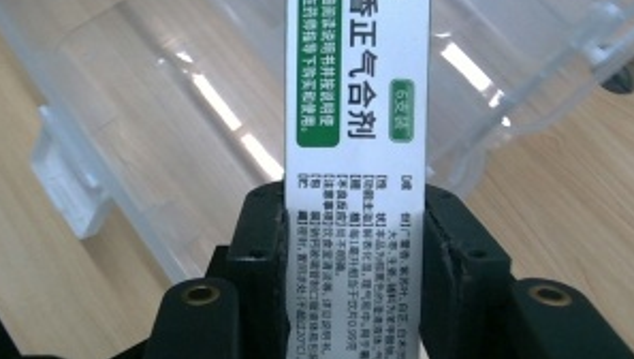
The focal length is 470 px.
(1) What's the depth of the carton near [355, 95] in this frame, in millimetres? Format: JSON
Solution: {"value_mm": 93}
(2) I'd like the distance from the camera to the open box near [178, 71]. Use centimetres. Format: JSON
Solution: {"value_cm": 38.8}
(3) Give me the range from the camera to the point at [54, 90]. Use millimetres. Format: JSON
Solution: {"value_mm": 283}
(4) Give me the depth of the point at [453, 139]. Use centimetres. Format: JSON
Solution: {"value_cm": 38.0}
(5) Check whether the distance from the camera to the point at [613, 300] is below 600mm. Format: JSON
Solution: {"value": true}
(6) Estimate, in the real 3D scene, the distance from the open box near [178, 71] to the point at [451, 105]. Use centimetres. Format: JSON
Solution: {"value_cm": 23.0}
